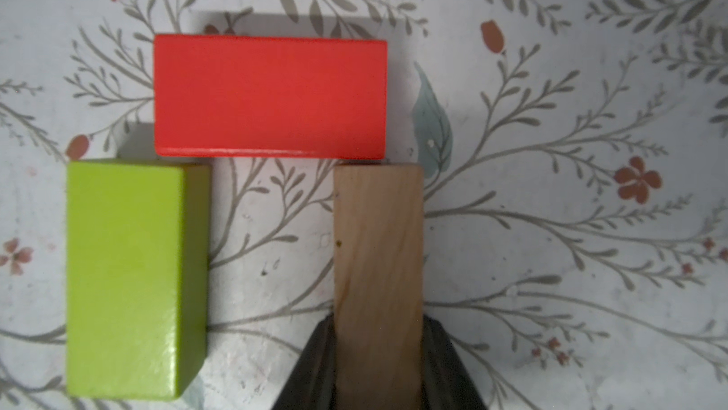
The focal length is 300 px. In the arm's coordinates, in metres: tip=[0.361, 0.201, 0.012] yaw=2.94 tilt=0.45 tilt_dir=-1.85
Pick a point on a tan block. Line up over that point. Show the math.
Tan block: pixel (378, 273)
Spot straight below the gripper: (385, 336)
Gap right in the picture: about -0.003 m
Gap up in the picture: about 0.023 m
Picture right, in the arm's axes = (cos(yaw), sin(yaw)) = (cos(2.94), sin(2.94)) = (-0.980, 0.200)
Picture up, in the arm's axes = (-sin(yaw), cos(yaw)) = (-0.200, -0.980)
Move = gap right * picture right + gap up * picture up = -0.003 * (-0.980, 0.200) + 0.023 * (-0.200, -0.980) = (-0.002, -0.023) m
Target = tip + move = (0.361, 0.201) + (-0.002, -0.023) = (0.359, 0.178) m
Length of the move = sqrt((-0.002)^2 + (-0.023)^2) = 0.023 m
Lined up before moving (within 0.02 m)? 0.023 >= 0.02, so no
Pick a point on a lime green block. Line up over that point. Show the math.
Lime green block: pixel (135, 278)
Spot straight below the gripper: (385, 336)
Gap right in the picture: about -0.067 m
Gap up in the picture: about 0.022 m
Picture right, in the arm's axes = (cos(yaw), sin(yaw)) = (cos(2.94), sin(2.94)) = (-0.980, 0.200)
Picture up, in the arm's axes = (-sin(yaw), cos(yaw)) = (-0.200, -0.980)
Move = gap right * picture right + gap up * picture up = -0.067 * (-0.980, 0.200) + 0.022 * (-0.200, -0.980) = (0.061, -0.035) m
Target = tip + move = (0.361, 0.201) + (0.061, -0.035) = (0.422, 0.166) m
Length of the move = sqrt(0.061^2 + (-0.035)^2) = 0.070 m
Lined up before moving (within 0.02 m)? 0.070 >= 0.02, so no
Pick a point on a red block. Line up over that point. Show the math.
Red block: pixel (270, 96)
Spot straight below the gripper: (385, 336)
Gap right in the picture: about -0.030 m
Gap up in the picture: about 0.066 m
Picture right, in the arm's axes = (cos(yaw), sin(yaw)) = (cos(2.94), sin(2.94)) = (-0.980, 0.200)
Picture up, in the arm's axes = (-sin(yaw), cos(yaw)) = (-0.200, -0.980)
Move = gap right * picture right + gap up * picture up = -0.030 * (-0.980, 0.200) + 0.066 * (-0.200, -0.980) = (0.016, -0.071) m
Target = tip + move = (0.361, 0.201) + (0.016, -0.071) = (0.377, 0.130) m
Length of the move = sqrt(0.016^2 + (-0.071)^2) = 0.073 m
Lined up before moving (within 0.02 m)? 0.073 >= 0.02, so no
